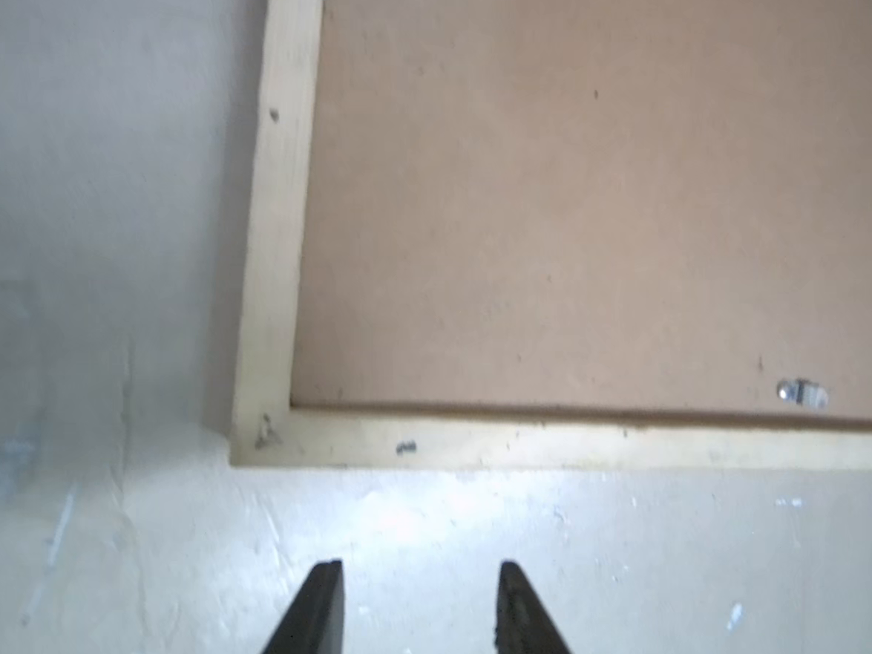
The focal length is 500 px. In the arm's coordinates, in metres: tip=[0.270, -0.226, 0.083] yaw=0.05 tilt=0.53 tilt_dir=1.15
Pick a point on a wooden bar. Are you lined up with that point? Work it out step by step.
Wooden bar: pixel (580, 442)
Where the gripper would land: (357, 476)
Error right in the image ≈ 0.077 m
Error up in the image ≈ 0.007 m
Image right, in the arm's axes = (cos(yaw), sin(yaw)) = (cos(0.05), sin(0.05)) = (0.999, 0.050)
Image up, in the arm's axes = (-sin(yaw), cos(yaw)) = (-0.050, 0.999)
Move = error right · image right + error up · image up = 0.077 · (0.999, 0.050) + 0.007 · (-0.050, 0.999) = (0.077, 0.011) m
Goal = tip + move = (0.270, -0.226) + (0.077, 0.011) = (0.347, -0.215) m
Length of the move = √(0.077² + 0.011²) = 0.078 m
Lined up (within 0.02 m)? 0.078 ≥ 0.02, so no
